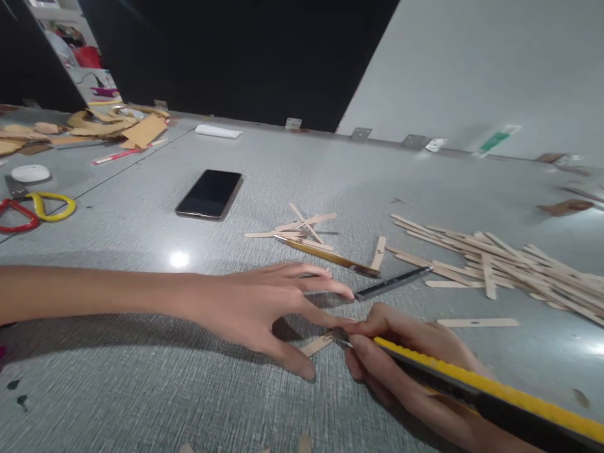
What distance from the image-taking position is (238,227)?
29.8 centimetres

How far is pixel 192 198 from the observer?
30.4 cm

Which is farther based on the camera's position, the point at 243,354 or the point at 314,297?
the point at 314,297

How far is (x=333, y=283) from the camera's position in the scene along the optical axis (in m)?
0.23

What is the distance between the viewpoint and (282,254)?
0.28 metres

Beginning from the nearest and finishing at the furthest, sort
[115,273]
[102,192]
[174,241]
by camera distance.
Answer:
[115,273] → [174,241] → [102,192]

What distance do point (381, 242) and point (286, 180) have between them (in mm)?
234

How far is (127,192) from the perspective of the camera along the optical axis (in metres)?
0.29

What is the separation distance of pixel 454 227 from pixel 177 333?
1.517 ft

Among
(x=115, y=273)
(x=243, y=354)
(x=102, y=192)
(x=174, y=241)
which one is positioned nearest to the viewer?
(x=115, y=273)

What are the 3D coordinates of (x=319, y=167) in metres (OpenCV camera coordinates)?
(0.037, -0.184, 0.509)

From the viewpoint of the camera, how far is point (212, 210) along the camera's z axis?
300mm

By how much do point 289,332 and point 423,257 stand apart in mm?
240

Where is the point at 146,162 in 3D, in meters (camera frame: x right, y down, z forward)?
(-0.333, -0.188, 0.372)

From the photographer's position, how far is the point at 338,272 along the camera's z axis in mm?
286

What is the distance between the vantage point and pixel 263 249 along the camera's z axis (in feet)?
0.92

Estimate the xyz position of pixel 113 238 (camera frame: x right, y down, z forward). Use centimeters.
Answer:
(-25.3, 2.3, 22.1)

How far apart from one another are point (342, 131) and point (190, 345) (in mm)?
801

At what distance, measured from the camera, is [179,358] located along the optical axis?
16.2 cm

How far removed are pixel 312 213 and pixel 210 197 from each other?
17.8 cm

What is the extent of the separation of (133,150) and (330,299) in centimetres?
55.4

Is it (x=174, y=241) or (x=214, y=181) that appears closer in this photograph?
(x=174, y=241)

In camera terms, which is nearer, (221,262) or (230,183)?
(221,262)
